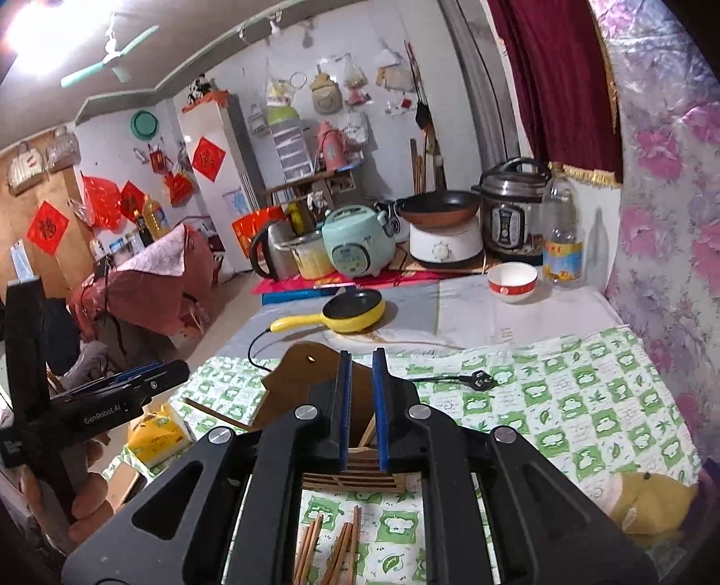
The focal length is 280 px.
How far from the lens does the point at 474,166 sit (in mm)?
1841

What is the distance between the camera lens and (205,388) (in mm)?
531

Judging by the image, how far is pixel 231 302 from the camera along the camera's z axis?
7.000 feet

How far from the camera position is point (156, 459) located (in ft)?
1.038

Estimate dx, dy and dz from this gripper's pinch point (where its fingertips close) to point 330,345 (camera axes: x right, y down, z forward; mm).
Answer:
(-69, 91, 476)

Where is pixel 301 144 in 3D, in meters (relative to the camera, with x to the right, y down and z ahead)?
(-0.442, -1.077, 1.854)

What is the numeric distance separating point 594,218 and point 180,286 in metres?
2.081

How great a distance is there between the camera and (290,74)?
1813 millimetres

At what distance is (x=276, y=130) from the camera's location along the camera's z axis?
1771 mm

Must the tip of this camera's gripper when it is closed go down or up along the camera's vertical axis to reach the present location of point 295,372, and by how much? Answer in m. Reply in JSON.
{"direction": "down", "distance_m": 0.049}

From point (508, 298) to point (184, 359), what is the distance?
188.0 centimetres

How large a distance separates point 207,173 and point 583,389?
9.050 feet

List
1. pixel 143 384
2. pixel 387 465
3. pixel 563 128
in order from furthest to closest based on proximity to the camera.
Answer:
pixel 563 128 → pixel 143 384 → pixel 387 465

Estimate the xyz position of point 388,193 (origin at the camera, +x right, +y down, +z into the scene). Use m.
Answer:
(0.240, -0.810, 2.270)

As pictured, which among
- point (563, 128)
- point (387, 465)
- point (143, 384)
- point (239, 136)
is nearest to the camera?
point (387, 465)

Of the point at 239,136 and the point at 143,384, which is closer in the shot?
the point at 143,384

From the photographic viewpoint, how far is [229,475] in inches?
2.28

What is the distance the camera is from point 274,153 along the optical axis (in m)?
2.239

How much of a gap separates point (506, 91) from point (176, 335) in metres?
3.075

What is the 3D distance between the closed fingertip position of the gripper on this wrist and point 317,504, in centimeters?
27.1

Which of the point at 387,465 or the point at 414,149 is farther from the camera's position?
the point at 414,149

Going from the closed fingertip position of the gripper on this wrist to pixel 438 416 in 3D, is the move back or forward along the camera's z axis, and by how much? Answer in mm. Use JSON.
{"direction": "back", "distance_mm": 53}

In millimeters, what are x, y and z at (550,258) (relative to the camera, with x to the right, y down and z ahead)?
(438, -68, 530)

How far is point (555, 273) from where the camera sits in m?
0.526

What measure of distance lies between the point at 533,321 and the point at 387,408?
1.678 ft

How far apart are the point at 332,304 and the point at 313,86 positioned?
2083mm
